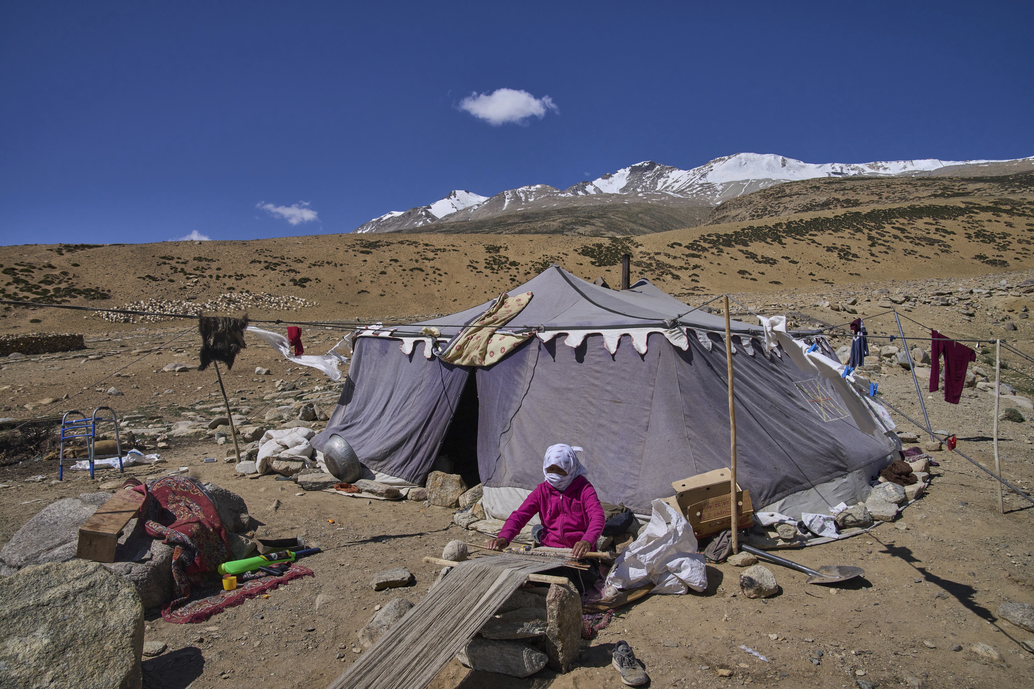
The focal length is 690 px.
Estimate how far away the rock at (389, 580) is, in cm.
436.0
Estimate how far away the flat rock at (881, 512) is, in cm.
600.0
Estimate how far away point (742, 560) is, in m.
4.612
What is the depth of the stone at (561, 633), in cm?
336.0
